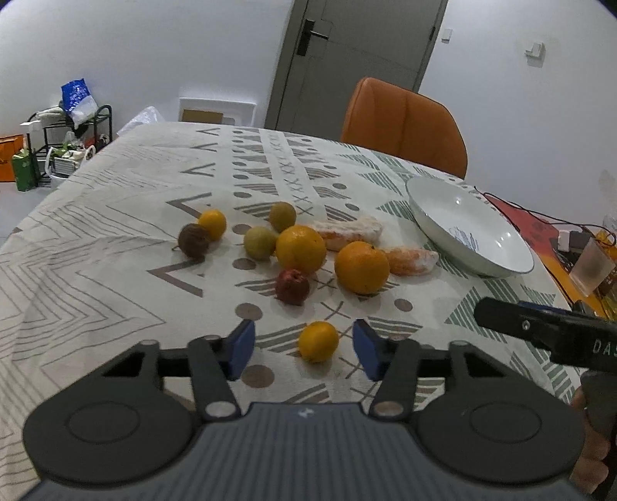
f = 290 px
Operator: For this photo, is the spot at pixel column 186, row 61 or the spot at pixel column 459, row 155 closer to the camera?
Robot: the spot at pixel column 459, row 155
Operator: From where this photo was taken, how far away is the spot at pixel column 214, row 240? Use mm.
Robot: 232 mm
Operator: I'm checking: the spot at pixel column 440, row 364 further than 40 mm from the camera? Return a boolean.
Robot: true
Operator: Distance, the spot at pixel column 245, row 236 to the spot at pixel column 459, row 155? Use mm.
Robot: 866 mm
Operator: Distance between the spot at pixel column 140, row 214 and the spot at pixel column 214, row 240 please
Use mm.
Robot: 78 mm
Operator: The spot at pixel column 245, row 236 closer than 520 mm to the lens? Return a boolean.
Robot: true
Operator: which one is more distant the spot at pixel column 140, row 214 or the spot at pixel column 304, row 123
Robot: the spot at pixel column 304, row 123
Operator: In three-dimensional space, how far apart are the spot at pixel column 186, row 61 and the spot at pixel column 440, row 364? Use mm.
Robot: 1796 mm
